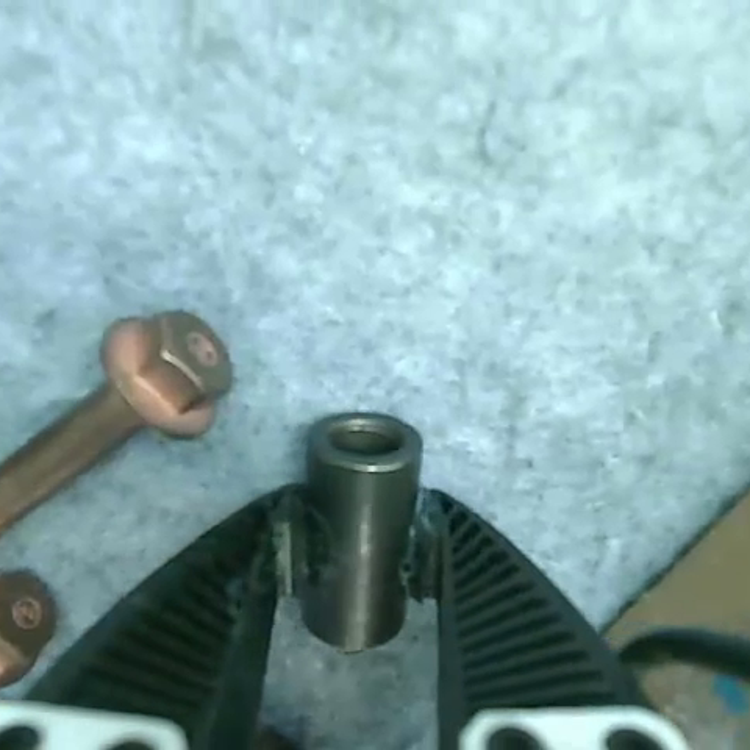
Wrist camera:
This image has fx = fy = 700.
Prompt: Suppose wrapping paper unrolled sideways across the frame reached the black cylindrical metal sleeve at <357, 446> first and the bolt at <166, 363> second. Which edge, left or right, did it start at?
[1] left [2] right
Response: [2]

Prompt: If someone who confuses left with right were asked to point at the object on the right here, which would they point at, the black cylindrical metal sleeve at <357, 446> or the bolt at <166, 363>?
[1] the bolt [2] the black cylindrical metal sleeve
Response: [1]

